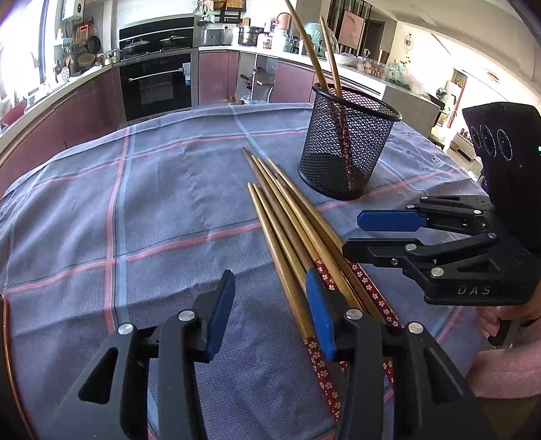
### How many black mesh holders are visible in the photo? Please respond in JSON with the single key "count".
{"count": 1}

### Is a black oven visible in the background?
Yes, an oven is visible.

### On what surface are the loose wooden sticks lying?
They are lying on a table covered with a blue plaid cloth.

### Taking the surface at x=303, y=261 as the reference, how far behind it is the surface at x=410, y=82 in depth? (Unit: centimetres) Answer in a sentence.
The gap is 64.3cm.

